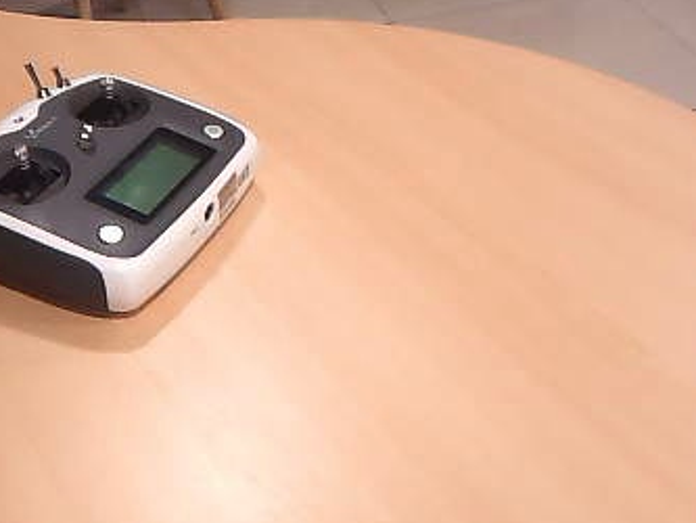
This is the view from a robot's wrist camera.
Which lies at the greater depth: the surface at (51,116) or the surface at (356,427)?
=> the surface at (51,116)
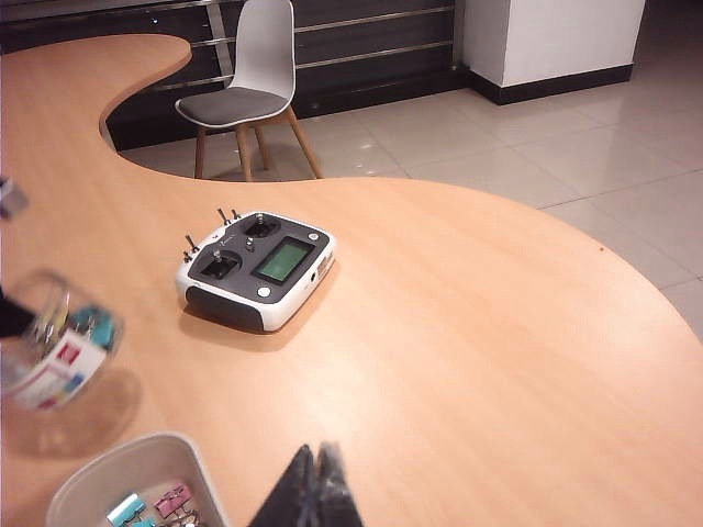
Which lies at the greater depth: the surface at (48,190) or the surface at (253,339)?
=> the surface at (48,190)
